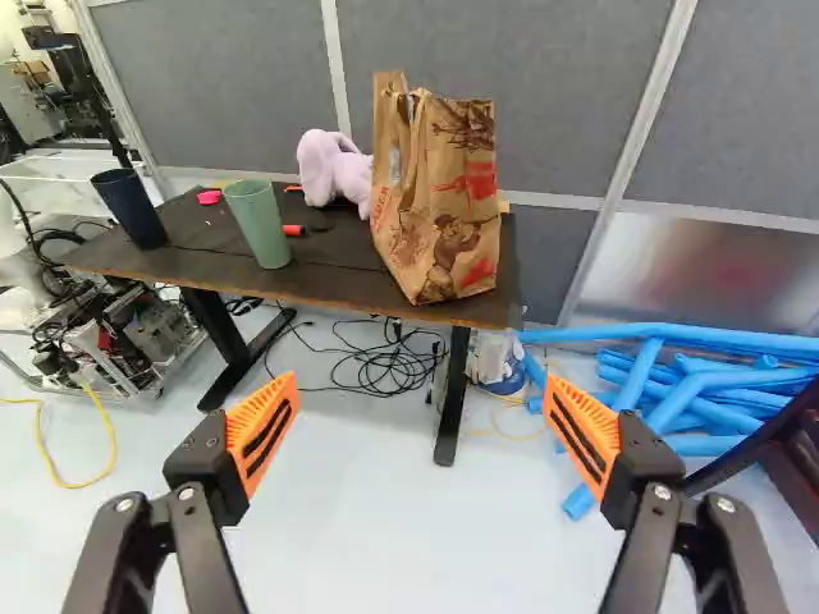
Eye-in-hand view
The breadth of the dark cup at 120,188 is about 81 millimeters.
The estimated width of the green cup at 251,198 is 80 millimeters.
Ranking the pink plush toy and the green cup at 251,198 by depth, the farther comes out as the pink plush toy.
